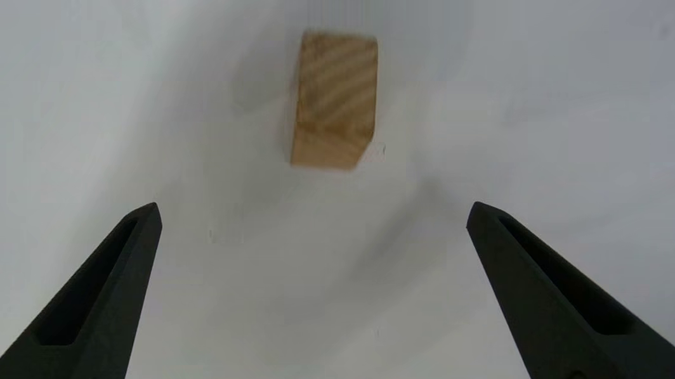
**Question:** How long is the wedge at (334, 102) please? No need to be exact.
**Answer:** Looks like 5 centimetres.

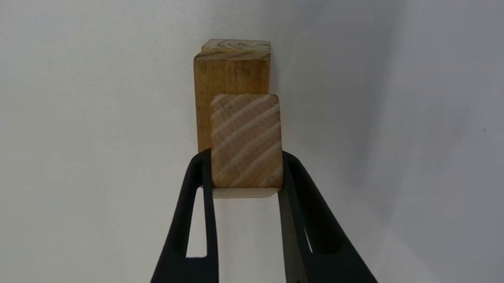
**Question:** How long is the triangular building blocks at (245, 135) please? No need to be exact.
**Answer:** Looks like 3 centimetres.

